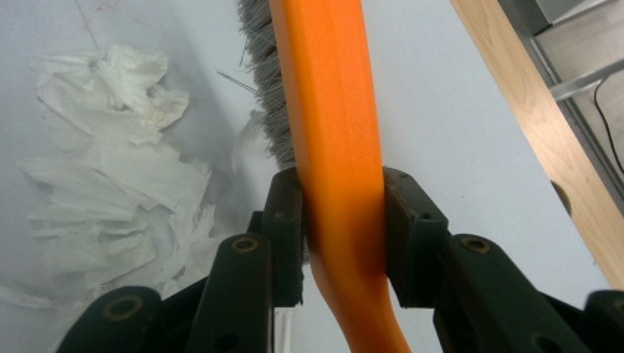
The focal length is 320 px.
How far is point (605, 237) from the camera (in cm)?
32.4
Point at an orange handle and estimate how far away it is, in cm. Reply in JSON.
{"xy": [320, 25], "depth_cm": 7.9}
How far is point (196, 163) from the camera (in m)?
0.196
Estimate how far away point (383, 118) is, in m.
0.247
